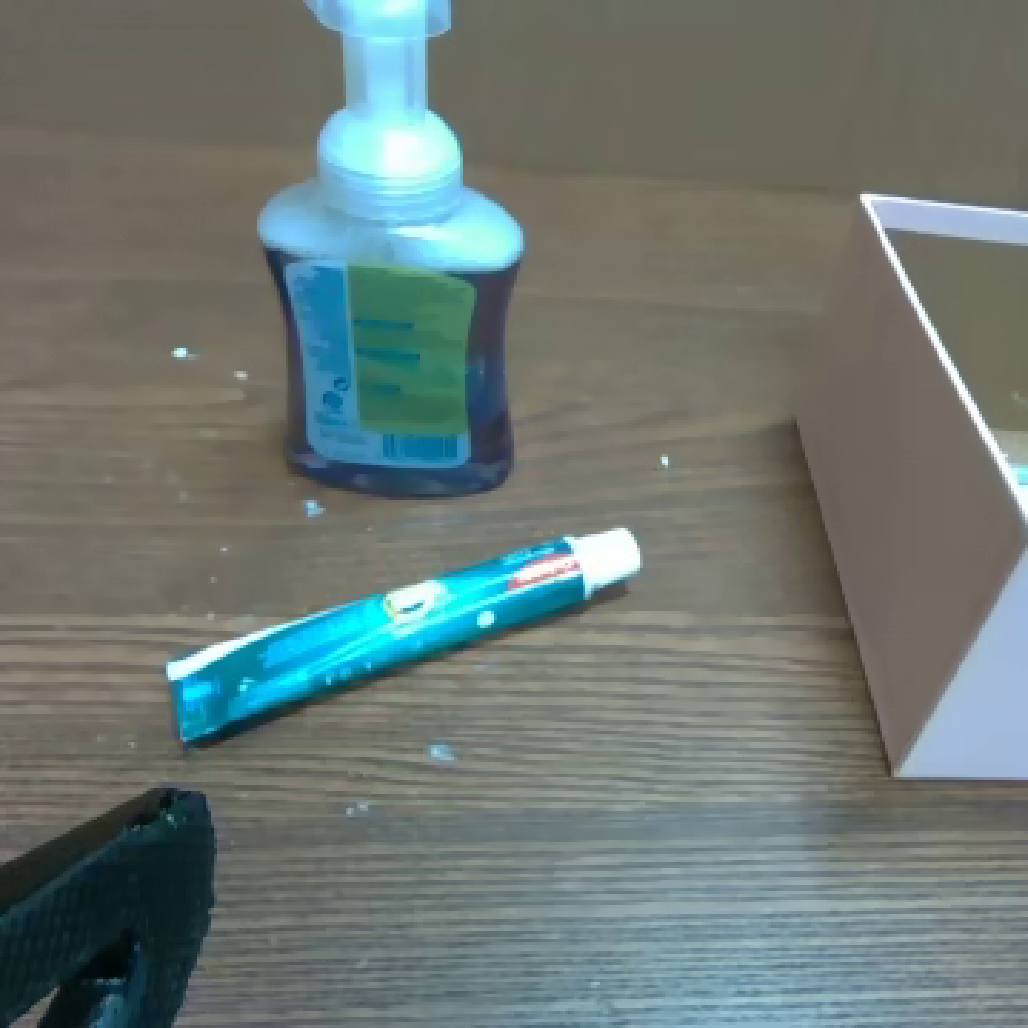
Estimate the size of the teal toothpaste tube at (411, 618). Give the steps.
Physical span: about 14.6 cm
Opposite edges: (175, 706), (633, 536)
Apparent span = sqrt((633 - 175)^2 + (706 - 536)^2) = 489 px
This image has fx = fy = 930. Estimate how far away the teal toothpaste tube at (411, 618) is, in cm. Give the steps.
Depth = focal length * physical span / apparent span = 930 * 14.6 / 489 = 27.8 cm
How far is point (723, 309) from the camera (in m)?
0.48
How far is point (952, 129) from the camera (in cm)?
59.5
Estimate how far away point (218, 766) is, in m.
0.25
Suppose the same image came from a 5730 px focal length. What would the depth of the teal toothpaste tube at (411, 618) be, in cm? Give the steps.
Depth = focal length * physical span / apparent span = 5730 * 14.6 / 489 = 171.1 cm
